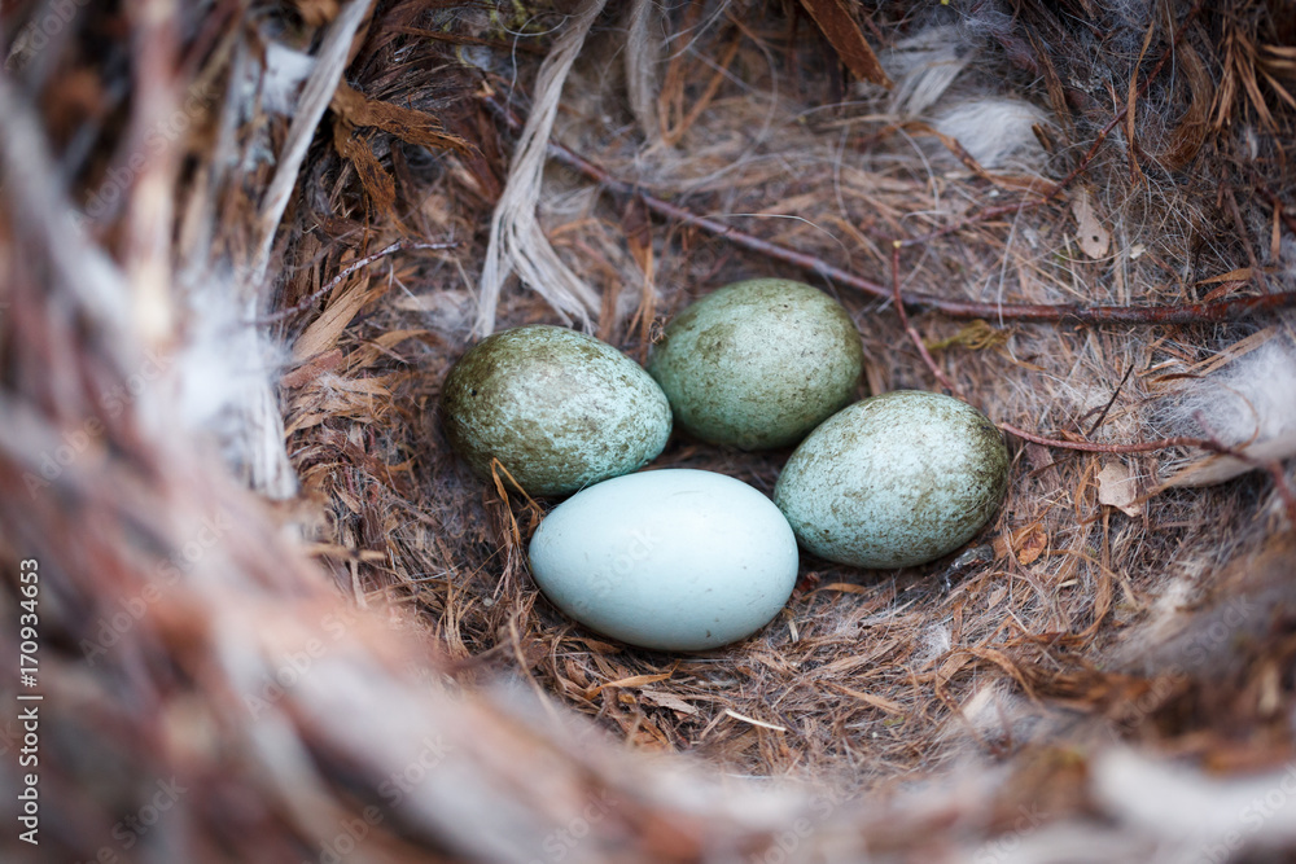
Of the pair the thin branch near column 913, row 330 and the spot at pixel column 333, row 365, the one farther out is the thin branch near column 913, row 330.
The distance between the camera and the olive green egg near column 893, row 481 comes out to 16 centimetres.
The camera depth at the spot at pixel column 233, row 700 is 10 centimetres.
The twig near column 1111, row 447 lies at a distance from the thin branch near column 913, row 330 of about 4 centimetres.
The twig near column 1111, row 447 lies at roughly 16 centimetres from the camera.
